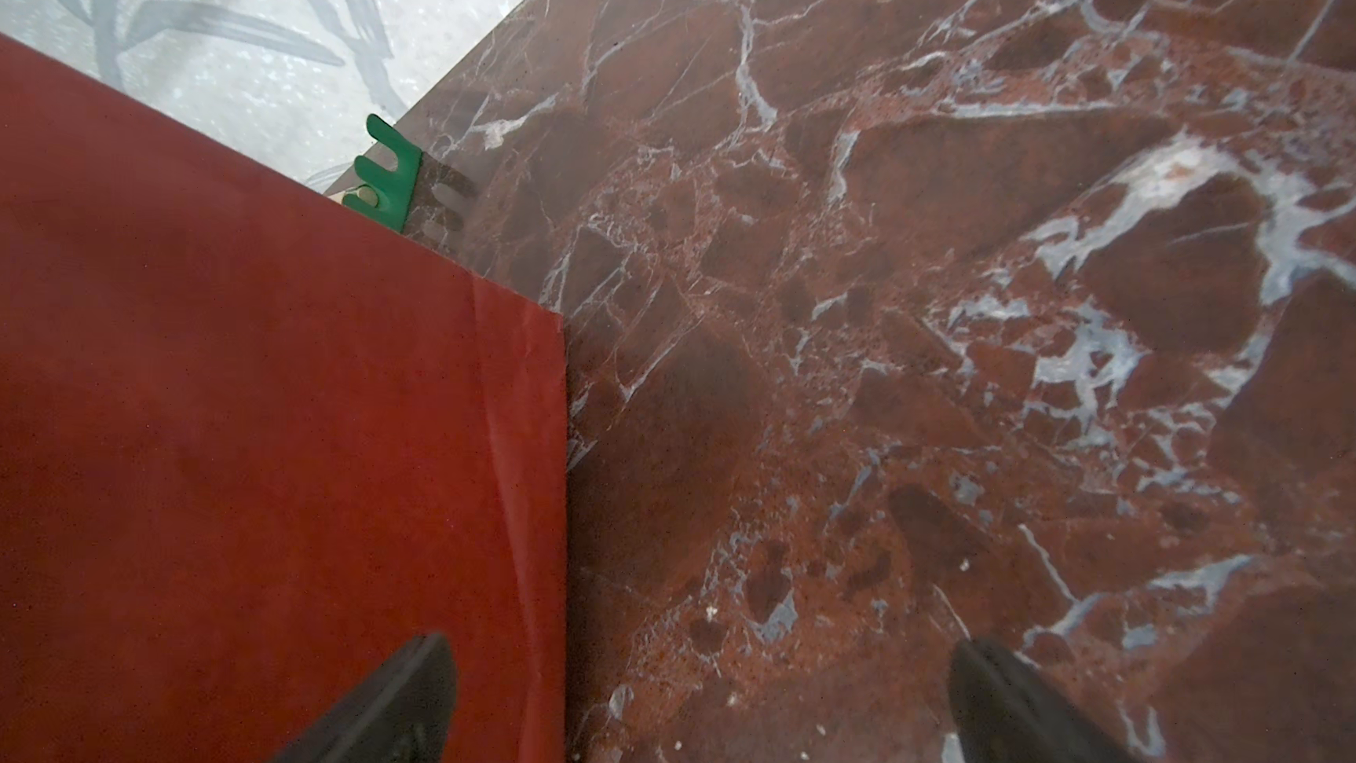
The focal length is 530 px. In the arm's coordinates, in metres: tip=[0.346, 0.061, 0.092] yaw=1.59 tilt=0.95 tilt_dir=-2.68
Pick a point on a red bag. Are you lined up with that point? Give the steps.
Red bag: at (266, 412)
Where the gripper would land if it went straight down: (843, 622)
Gap right in the picture ≈ -0.108 m
Gap up in the picture ≈ 0.048 m
Picture right, in the arm's axes = (cos(yaw), sin(yaw)) = (cos(1.59), sin(1.59)) = (-0.019, 1.000)
Picture up, in the arm's axes = (-sin(yaw), cos(yaw)) = (-1.000, -0.019)
Move = gap right × picture right + gap up × picture up = -0.108 × (-0.019, 1.000) + 0.048 × (-1.000, -0.019) = (-0.046, -0.109) m
New position = tip + move = (0.346, 0.061) + (-0.046, -0.109) = (0.300, -0.048) m
Length of the move = √((-0.046)² + (-0.109)²) = 0.118 m
Lined up (within 0.02 m)? 0.118 ≥ 0.02, so no
